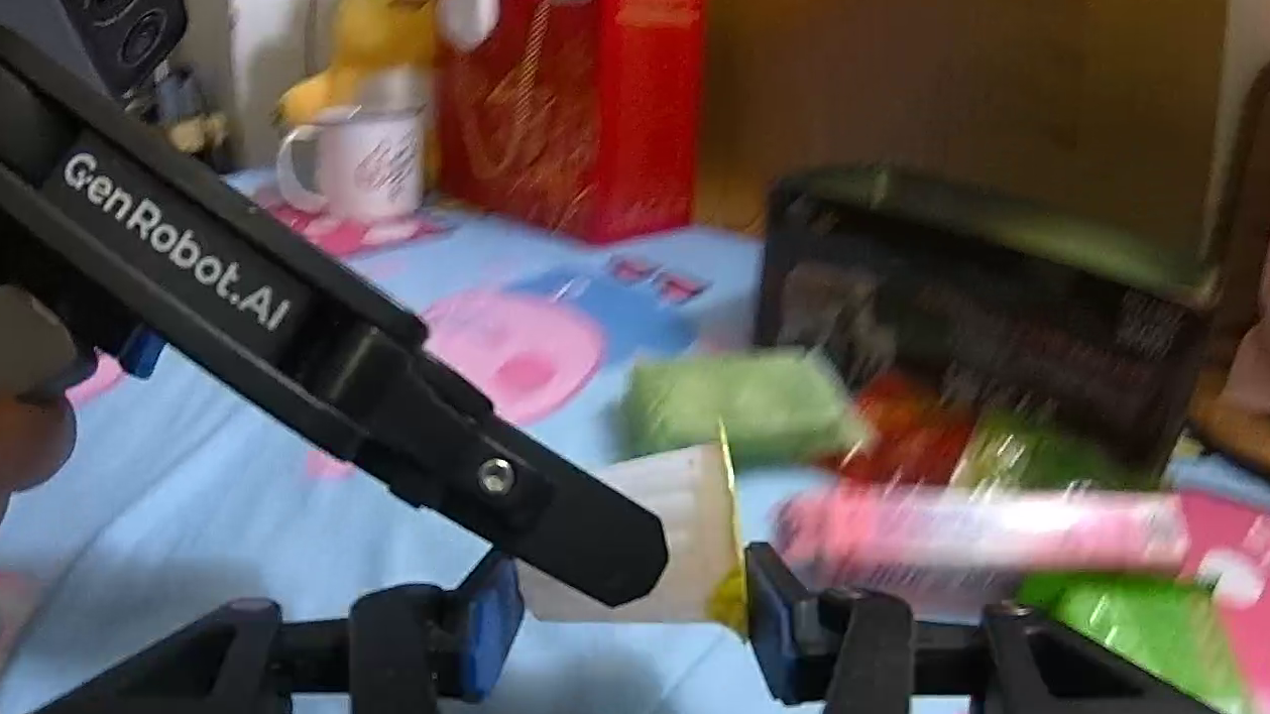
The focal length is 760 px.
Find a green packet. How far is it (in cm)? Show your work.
Location: (784, 408)
Edge pixels: (621, 412), (851, 404)
Size in pixels = sqrt((851 - 621)^2 + (412 - 404)^2) = 230 px
Physical size ≈ 8.4 cm
Distance from the camera = focal length * physical size / size in pixels = 760 * 8.4 / 230 = 27.8 cm
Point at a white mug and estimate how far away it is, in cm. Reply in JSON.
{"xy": [369, 153], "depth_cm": 51.9}
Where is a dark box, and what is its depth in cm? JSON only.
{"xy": [1052, 318], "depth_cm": 24.7}
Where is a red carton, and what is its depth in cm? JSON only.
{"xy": [571, 121], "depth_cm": 47.8}
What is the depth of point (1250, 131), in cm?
31.4
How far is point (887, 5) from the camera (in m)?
0.429
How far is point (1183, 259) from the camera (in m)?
0.278
